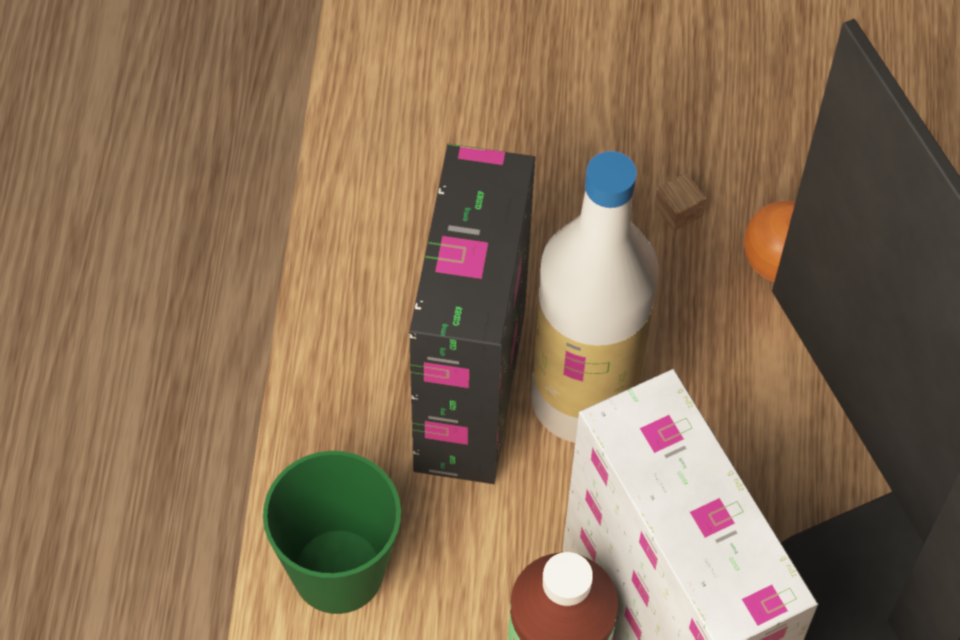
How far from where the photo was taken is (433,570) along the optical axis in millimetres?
1543

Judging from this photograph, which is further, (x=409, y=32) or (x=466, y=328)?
(x=409, y=32)

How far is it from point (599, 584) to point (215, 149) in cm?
129.8

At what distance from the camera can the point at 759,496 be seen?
1573 millimetres

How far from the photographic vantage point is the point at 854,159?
134.5 centimetres

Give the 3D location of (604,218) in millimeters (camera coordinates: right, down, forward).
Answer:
(76, -62, 1363)

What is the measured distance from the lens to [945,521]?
4.445 ft

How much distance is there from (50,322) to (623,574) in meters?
1.216

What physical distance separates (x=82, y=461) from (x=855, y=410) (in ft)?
3.716

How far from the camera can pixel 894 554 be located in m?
1.543

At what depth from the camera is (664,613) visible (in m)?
1.366

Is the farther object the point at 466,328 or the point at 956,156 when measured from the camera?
the point at 956,156

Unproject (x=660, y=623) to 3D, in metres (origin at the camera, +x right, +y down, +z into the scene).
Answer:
(0.112, 0.188, 1.385)

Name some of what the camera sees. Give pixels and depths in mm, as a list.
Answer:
- bottle (563, 600): 1378 mm

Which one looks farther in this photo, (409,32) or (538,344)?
(409,32)

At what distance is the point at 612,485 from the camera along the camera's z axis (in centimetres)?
135.7

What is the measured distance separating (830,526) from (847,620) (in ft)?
0.227

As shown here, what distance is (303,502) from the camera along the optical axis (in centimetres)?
150.7
